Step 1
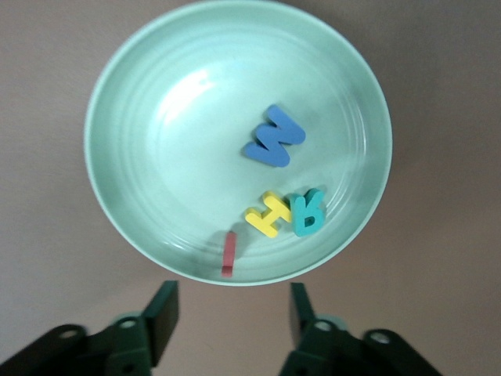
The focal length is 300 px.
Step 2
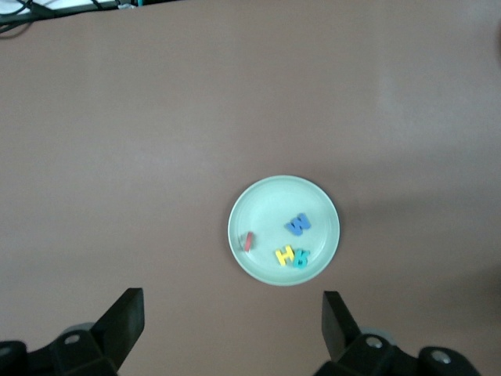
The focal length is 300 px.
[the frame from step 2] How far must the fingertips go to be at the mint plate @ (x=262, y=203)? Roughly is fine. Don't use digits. Three hundred ninety-nine millimetres.
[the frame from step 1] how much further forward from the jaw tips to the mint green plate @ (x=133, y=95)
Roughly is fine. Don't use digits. Thirty-eight millimetres.
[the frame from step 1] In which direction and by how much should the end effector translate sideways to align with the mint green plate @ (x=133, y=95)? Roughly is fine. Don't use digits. Left: sixty-six millimetres.
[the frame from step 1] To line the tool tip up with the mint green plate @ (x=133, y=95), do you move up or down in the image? Up.
